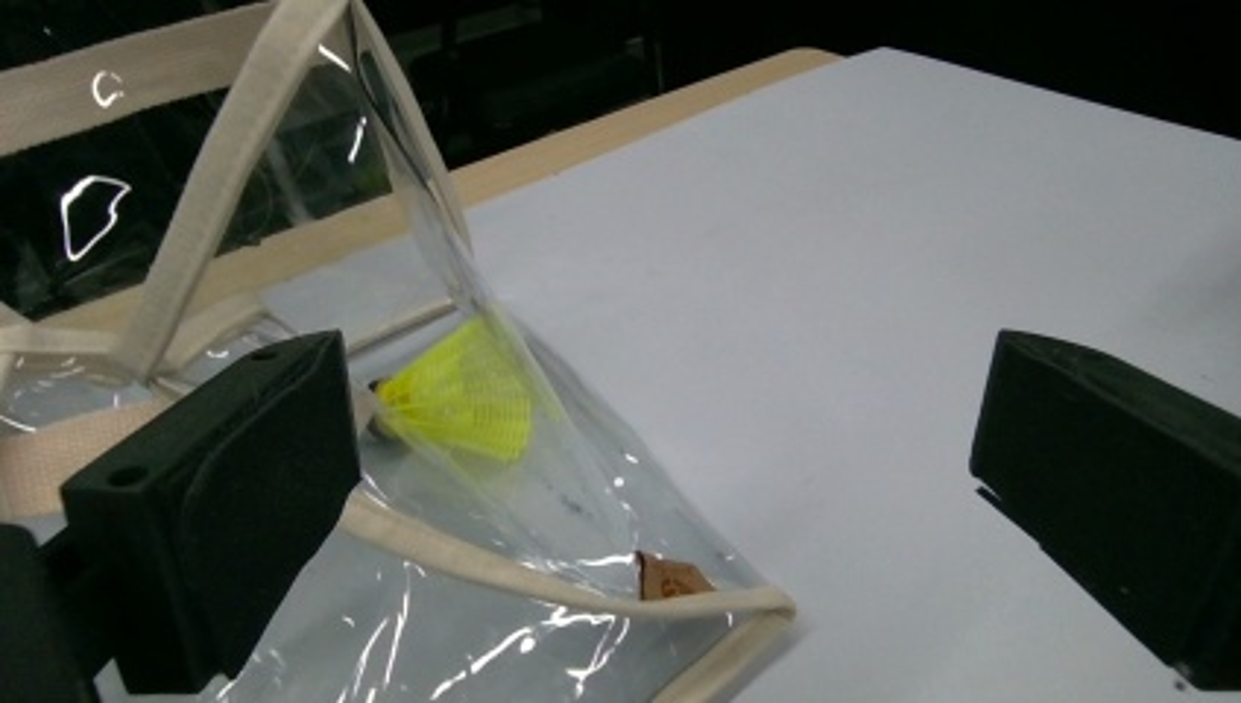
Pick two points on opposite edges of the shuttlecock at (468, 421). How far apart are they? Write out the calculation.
Real size: about 5.7 cm
Endpoints: (422, 356), (499, 463)
Apparent size = sqrt((499 - 422)^2 + (463 - 356)^2) = 132 px
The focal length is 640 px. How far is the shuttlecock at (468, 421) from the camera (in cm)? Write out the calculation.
Depth = focal length * real size / apparent size = 640 * 5.7 / 132 = 27.6 cm
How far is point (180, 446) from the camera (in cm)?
6.2
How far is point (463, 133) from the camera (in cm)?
120.2
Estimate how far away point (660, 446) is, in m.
0.285
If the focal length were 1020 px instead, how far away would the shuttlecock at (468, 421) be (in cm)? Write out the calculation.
Depth = focal length * real size / apparent size = 1020 * 5.7 / 132 = 44.0 cm
